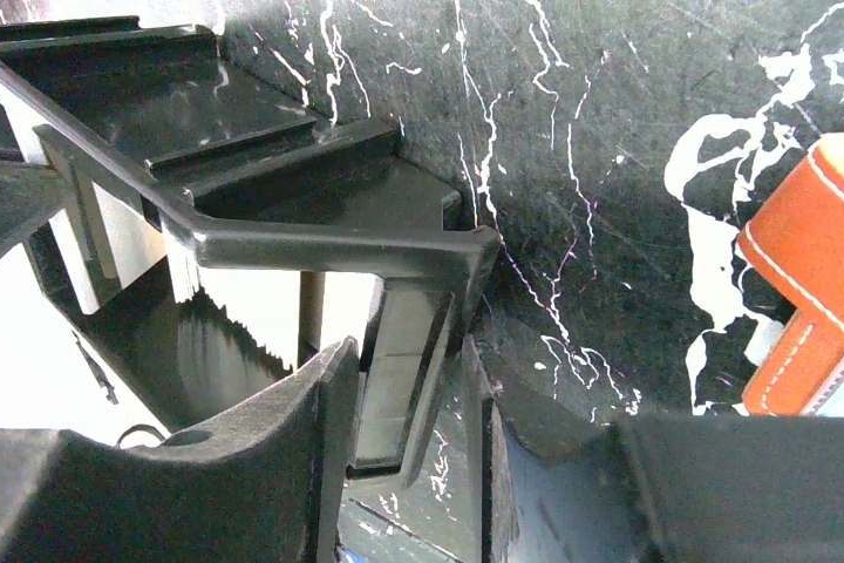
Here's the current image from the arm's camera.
Give me the fingertip distance to the card holder at pixel (823, 241). Report lengths in cm. Digits only.
10.1
